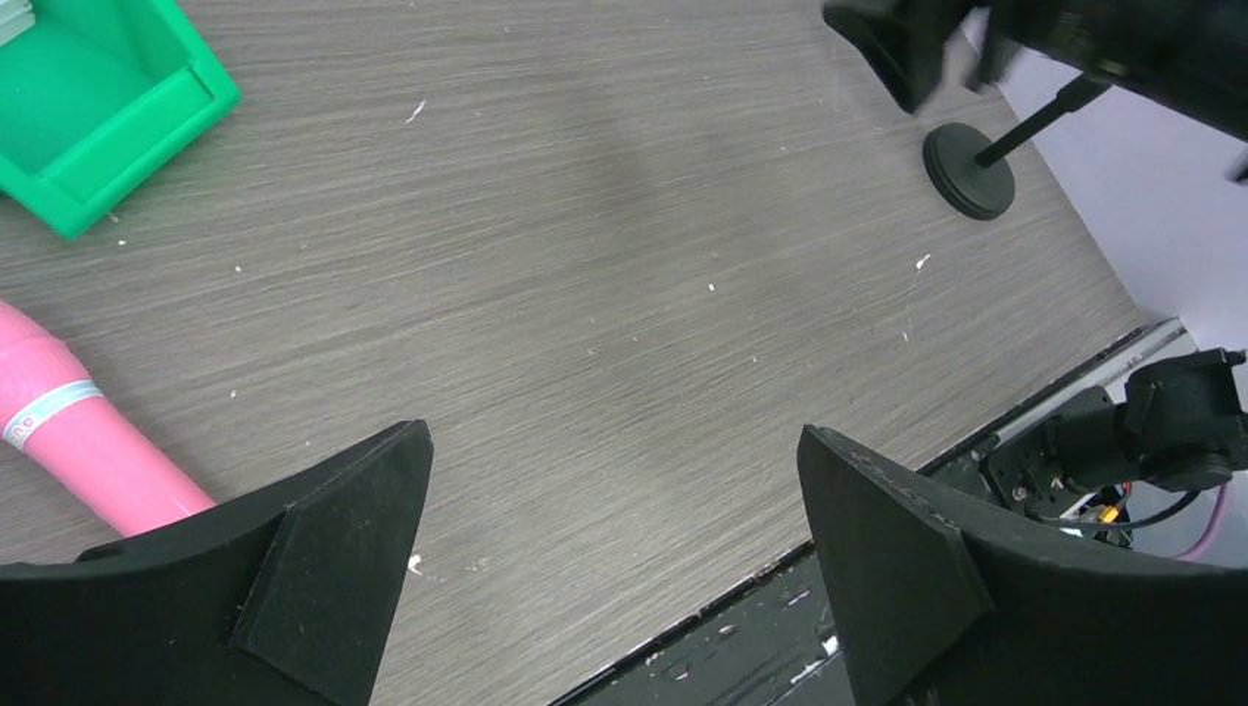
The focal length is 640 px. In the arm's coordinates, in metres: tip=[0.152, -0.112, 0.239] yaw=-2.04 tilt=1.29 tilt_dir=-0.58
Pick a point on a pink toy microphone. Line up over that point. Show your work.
Pink toy microphone: at (62, 422)
Where the gripper would land: (461, 539)
Gap right in the image ≈ -0.177 m
Gap up in the image ≈ 0.036 m
Image right, in the arm's axes = (cos(yaw), sin(yaw)) = (cos(-2.04), sin(-2.04)) = (-0.452, -0.892)
Image up, in the arm's axes = (-sin(yaw), cos(yaw)) = (0.892, -0.452)
Move = gap right · image right + gap up · image up = -0.177 · (-0.452, -0.892) + 0.036 · (0.892, -0.452) = (0.112, 0.142) m
New position = tip + move = (0.152, -0.112) + (0.112, 0.142) = (0.264, 0.030) m
Distance to move = √(0.112² + 0.142²) = 0.181 m
Lined up already (within 0.02 m)? 0.181 ≥ 0.02, so no
